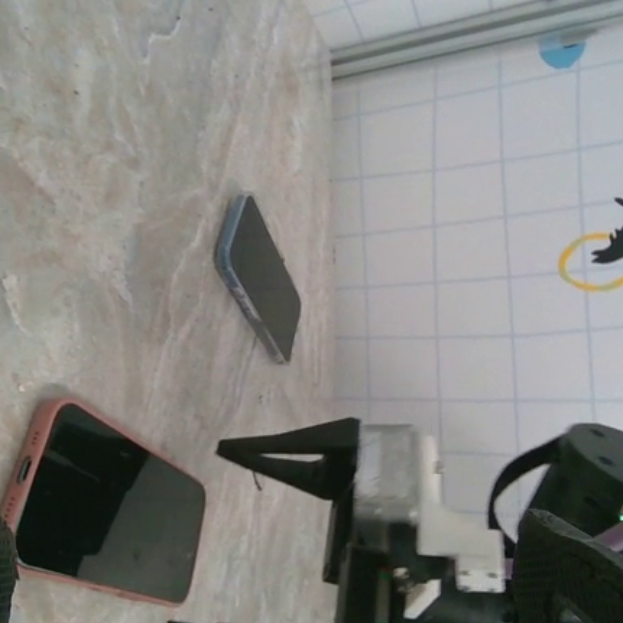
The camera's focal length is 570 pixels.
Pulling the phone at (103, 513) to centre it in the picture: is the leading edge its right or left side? Right
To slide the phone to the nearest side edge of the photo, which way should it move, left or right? Left
